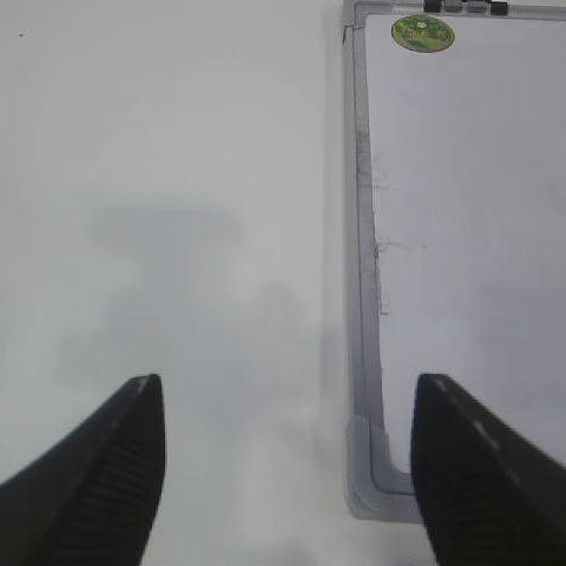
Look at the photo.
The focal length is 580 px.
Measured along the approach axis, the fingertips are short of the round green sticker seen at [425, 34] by 16 inches.
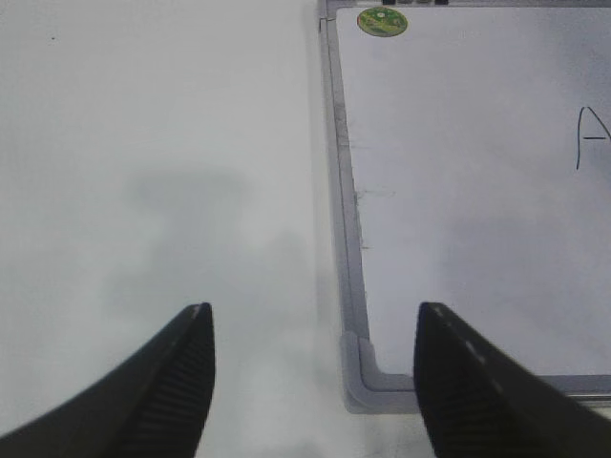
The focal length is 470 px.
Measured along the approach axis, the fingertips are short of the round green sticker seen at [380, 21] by 16 inches.
